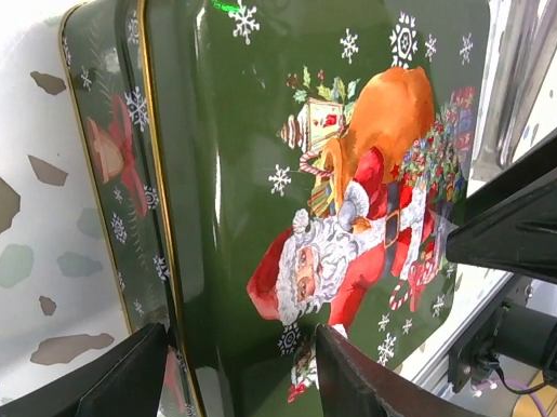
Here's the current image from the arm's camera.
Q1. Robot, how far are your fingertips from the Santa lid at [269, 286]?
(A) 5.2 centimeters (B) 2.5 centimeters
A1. (B) 2.5 centimeters

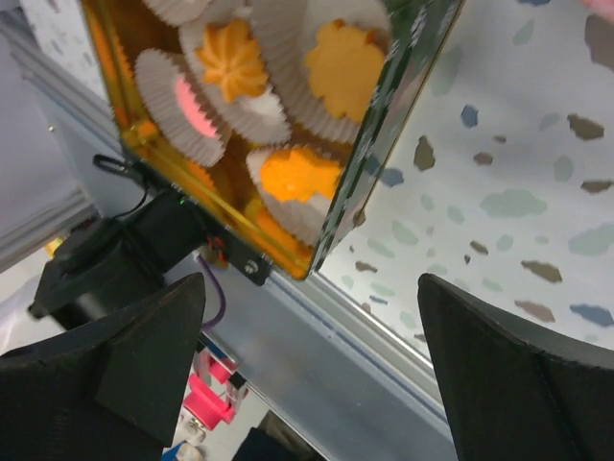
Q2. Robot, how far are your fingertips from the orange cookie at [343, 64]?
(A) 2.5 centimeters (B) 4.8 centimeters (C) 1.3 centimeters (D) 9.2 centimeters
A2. (D) 9.2 centimeters

